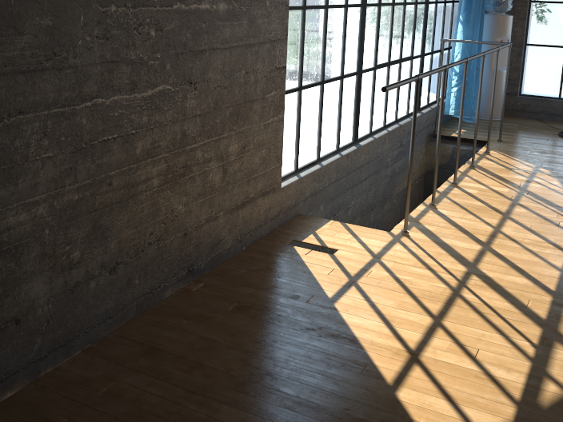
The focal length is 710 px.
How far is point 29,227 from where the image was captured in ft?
7.00

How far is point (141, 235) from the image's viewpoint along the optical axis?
2.67 meters

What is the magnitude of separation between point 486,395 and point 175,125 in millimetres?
1447

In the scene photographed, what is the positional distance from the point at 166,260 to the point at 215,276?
338 millimetres

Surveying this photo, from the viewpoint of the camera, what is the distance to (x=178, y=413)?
2181 mm

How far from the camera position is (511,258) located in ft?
11.6

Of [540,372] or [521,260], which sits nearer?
[540,372]

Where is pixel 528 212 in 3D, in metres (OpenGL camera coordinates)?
(1.43, 0.00, -4.25)

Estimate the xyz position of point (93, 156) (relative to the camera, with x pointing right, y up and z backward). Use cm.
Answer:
(-63, 18, -233)

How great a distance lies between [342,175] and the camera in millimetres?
4548

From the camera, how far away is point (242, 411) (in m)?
2.22

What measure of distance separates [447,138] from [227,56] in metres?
3.95

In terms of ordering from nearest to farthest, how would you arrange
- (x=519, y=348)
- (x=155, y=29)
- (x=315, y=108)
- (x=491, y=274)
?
(x=155, y=29) < (x=519, y=348) < (x=491, y=274) < (x=315, y=108)

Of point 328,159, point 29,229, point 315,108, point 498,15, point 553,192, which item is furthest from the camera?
point 315,108

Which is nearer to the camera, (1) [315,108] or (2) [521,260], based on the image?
(2) [521,260]

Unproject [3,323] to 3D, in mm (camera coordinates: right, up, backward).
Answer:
(-834, -337, -2120)

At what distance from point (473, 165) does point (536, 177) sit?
42 cm

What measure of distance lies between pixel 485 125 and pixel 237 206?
13.6ft

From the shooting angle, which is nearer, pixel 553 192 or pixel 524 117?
pixel 553 192

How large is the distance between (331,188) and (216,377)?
7.22ft

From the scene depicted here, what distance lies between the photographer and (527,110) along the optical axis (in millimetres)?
7244

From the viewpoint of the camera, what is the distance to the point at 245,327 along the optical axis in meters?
2.72

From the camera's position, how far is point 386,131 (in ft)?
17.3
